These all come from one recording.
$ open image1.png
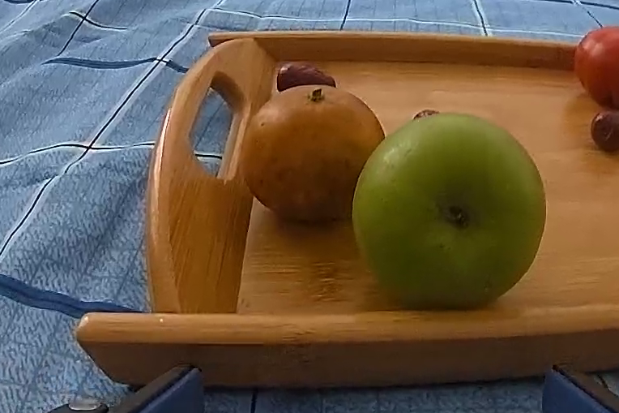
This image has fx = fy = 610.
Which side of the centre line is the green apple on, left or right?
Right

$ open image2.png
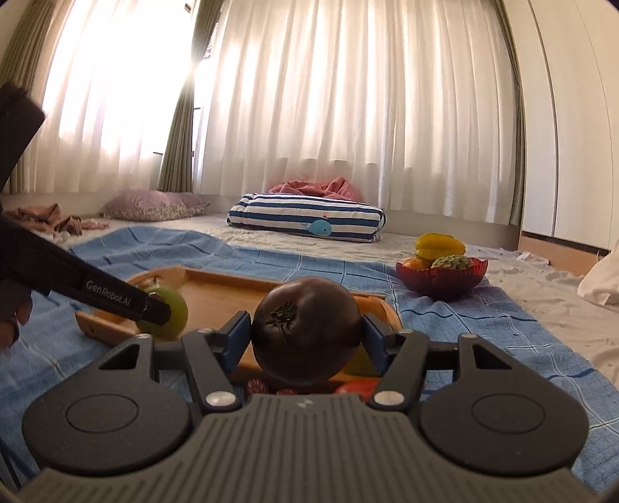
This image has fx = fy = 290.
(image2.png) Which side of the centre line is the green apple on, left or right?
Left

